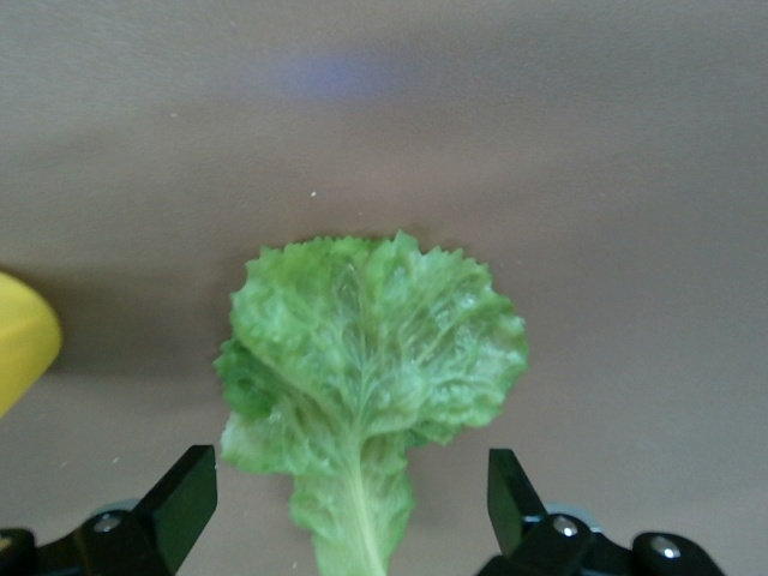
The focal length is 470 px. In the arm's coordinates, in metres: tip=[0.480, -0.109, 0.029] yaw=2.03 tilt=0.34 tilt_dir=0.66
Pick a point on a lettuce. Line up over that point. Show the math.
Lettuce: at (369, 348)
Where the gripper would land: (355, 434)
Gap right in the picture: about 0.006 m
Gap up in the picture: about 0.035 m
Picture right, in the arm's axes = (cos(yaw), sin(yaw)) = (cos(2.03), sin(2.03)) = (-0.443, 0.896)
Picture up, in the arm's axes = (-sin(yaw), cos(yaw)) = (-0.896, -0.443)
Move = gap right * picture right + gap up * picture up = 0.006 * (-0.443, 0.896) + 0.035 * (-0.896, -0.443) = (-0.034, -0.010) m
Target = tip + move = (0.480, -0.109) + (-0.034, -0.010) = (0.446, -0.119) m
Distance to move = sqrt((-0.034)^2 + (-0.010)^2) = 0.035 m
Lined up before moving (within 0.02 m)? 0.035 >= 0.02, so no
